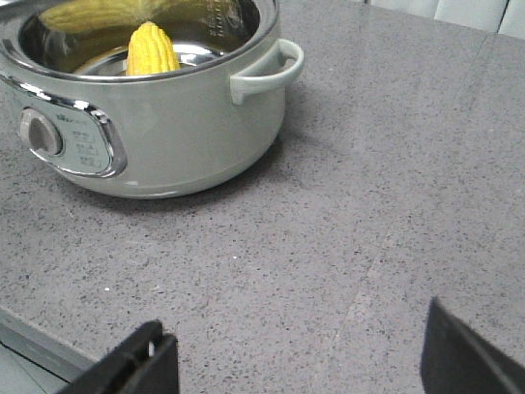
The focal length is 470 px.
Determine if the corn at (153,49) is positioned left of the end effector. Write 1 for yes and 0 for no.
1

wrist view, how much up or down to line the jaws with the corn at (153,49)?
Jog 6.4 cm up.

